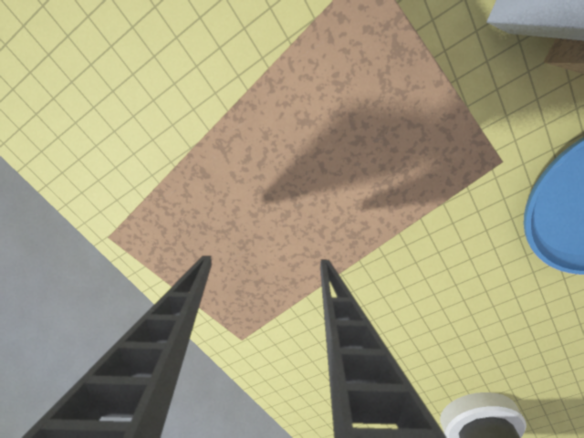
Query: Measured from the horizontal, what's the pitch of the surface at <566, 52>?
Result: 90°.
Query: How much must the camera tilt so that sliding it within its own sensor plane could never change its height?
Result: 27°.
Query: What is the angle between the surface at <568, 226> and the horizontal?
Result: 0°.
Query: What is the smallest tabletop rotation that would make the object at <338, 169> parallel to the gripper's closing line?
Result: 45°.
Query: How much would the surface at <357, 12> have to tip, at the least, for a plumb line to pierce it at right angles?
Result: 0°.
